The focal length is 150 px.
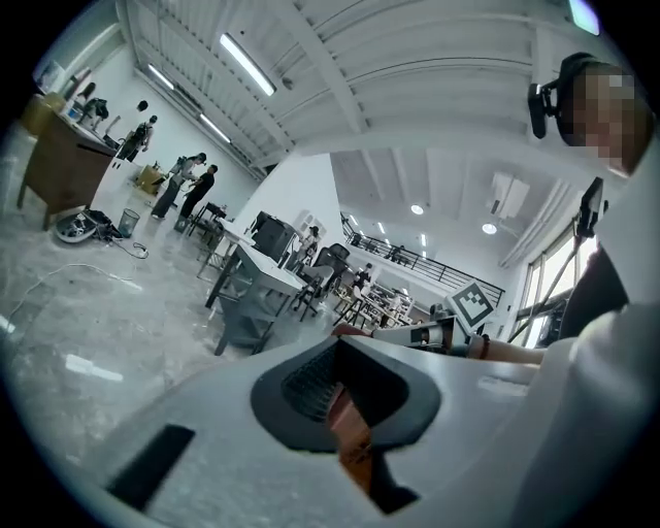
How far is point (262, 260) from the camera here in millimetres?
1300

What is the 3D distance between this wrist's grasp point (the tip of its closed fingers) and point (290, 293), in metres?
1.17

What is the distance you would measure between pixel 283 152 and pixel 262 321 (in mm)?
3488

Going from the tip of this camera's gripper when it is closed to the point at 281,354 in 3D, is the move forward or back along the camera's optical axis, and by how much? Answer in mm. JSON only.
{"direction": "back", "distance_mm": 31}

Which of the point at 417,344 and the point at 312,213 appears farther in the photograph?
the point at 312,213

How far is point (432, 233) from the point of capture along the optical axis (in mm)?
5970

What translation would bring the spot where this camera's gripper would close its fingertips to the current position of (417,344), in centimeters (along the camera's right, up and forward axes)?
(11.2, -7.4, 8.6)

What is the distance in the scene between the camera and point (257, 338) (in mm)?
1137

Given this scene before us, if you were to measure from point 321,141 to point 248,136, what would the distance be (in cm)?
280.0

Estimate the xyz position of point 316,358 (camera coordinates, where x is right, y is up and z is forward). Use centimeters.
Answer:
(-1.1, -5.8, 8.0)

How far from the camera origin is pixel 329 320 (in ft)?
8.95

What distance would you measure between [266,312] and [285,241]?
1792mm

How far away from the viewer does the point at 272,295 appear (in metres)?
2.06

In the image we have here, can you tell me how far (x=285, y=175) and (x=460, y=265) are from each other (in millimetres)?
6644

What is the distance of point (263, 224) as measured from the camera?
107.11 inches

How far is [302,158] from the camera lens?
2.81 m

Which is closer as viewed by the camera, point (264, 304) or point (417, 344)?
point (417, 344)

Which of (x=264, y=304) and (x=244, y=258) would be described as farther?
(x=264, y=304)

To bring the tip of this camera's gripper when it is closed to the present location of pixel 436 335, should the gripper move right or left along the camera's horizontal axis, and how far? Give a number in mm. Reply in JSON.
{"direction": "right", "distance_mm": 141}

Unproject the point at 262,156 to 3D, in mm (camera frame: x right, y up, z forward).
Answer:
(-2182, 3061, 3870)

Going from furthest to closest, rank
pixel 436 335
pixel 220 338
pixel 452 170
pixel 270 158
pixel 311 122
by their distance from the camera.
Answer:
pixel 452 170, pixel 270 158, pixel 311 122, pixel 220 338, pixel 436 335

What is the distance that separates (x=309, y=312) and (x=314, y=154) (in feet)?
9.21

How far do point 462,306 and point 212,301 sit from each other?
6.182ft

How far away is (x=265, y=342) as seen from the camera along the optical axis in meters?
1.19

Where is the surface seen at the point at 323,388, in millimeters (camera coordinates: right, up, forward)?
(-8, -81, 81)

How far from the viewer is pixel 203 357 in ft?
2.55

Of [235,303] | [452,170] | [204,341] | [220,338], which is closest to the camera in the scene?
[204,341]
